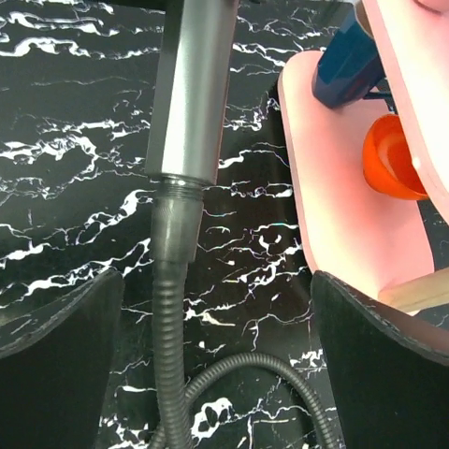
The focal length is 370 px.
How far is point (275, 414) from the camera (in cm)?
34.4
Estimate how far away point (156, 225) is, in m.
0.150
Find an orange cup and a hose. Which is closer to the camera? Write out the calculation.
Orange cup: at (392, 159), depth ≈ 45.4 cm
Hose: at (169, 355), depth ≈ 15.6 cm
Depths: 15.6 < 45.4
Closer: hose
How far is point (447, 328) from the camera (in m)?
0.456
